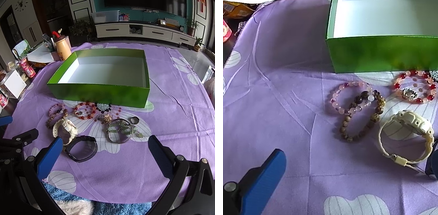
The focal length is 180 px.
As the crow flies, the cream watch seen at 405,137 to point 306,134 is 129mm.
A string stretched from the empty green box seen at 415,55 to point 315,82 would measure 149mm.
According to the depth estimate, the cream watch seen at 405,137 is 206mm from the camera.
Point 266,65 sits 301mm from the camera.
